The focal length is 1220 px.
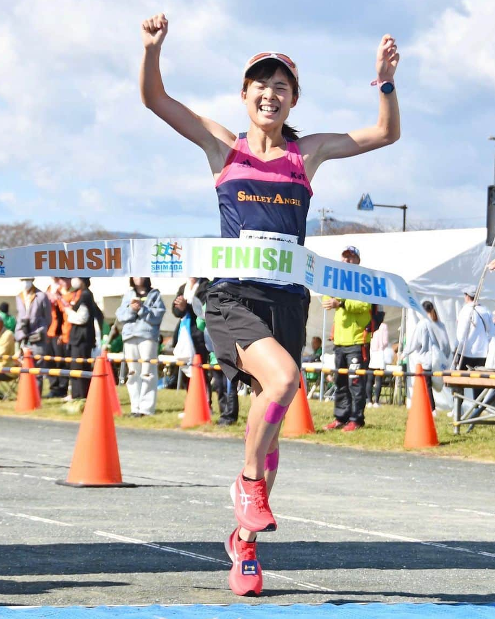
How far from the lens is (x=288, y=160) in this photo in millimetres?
5383

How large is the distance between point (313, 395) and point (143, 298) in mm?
8244

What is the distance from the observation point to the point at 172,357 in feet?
65.2

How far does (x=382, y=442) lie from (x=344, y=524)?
7.29 meters

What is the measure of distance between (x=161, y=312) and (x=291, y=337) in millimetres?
13220

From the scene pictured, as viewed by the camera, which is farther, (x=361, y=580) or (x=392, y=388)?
(x=392, y=388)

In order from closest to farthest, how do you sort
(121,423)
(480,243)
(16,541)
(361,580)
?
(361,580)
(16,541)
(121,423)
(480,243)

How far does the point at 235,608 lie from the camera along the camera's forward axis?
4.68 m

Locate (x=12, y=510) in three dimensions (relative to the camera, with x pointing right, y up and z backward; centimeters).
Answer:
(-156, -133, -809)

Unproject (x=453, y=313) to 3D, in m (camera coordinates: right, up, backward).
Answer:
(3.98, -0.08, -23.53)

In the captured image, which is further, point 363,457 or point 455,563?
point 363,457

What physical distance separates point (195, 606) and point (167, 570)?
1018 mm

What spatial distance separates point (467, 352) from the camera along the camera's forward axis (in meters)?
18.2

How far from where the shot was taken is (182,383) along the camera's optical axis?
2787 cm

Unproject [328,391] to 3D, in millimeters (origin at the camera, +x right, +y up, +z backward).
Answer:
(1636, -1658, -24767)

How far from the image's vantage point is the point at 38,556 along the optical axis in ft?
19.9

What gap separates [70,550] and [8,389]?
58.2ft

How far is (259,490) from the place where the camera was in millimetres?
5058

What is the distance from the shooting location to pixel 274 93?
5413 millimetres

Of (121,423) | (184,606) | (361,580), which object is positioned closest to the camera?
(184,606)

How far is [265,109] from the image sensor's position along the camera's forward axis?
541 centimetres

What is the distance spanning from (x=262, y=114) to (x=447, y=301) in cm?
1853

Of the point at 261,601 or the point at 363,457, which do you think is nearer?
the point at 261,601
